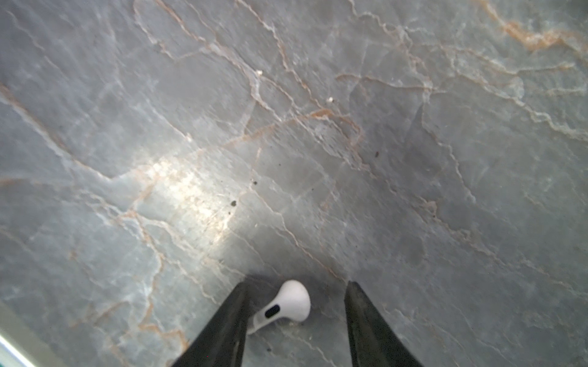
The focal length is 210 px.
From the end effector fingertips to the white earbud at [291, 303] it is 0.9 centimetres.
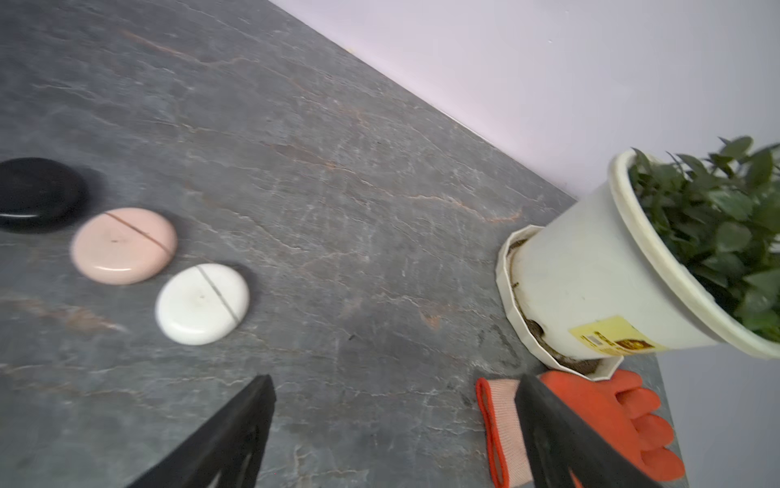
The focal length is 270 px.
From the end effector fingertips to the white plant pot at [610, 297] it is 20.6 centimetres.
